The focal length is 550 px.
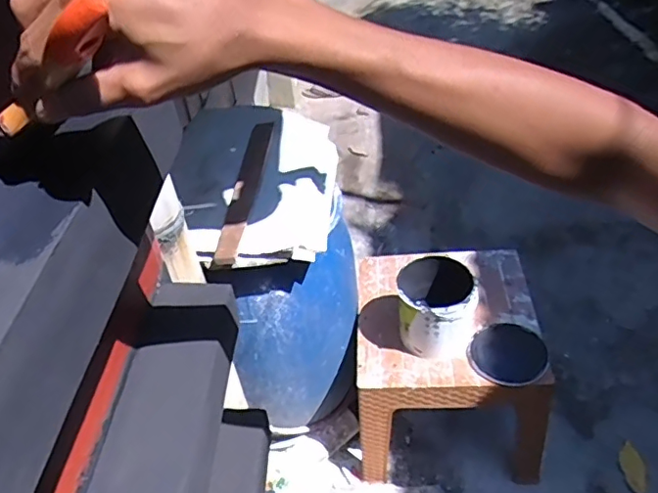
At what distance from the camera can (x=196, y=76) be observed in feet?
0.968

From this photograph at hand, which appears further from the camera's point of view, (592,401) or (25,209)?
(592,401)

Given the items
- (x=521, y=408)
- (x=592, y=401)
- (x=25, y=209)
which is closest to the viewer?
(x=25, y=209)

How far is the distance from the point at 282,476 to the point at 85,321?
1.328 meters

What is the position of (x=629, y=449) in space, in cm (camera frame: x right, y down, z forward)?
(89.8, 60.8, 165.8)

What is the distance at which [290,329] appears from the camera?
129.6 cm

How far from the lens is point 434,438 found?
171.9 centimetres

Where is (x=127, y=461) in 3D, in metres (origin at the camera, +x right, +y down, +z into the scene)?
(-0.186, 0.199, 0.512)

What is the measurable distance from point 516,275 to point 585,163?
128.6 cm

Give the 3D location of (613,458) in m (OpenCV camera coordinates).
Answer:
(0.842, 0.628, 1.641)

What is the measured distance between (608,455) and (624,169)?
1.603 m

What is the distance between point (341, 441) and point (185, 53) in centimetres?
154.1

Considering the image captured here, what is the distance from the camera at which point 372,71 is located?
1.028 feet

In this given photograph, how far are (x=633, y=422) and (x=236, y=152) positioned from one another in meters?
1.476

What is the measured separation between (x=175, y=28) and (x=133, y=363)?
0.412m

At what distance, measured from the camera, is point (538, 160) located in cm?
35.5

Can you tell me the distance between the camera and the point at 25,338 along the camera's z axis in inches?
11.06

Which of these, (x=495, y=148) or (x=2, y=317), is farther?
(x=495, y=148)

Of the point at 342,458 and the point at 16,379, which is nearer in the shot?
the point at 16,379

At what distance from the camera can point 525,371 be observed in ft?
4.372

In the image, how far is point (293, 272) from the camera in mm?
1227

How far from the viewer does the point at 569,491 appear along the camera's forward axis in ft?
5.154

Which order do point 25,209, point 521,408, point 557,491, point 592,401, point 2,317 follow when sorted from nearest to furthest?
point 2,317
point 25,209
point 521,408
point 557,491
point 592,401
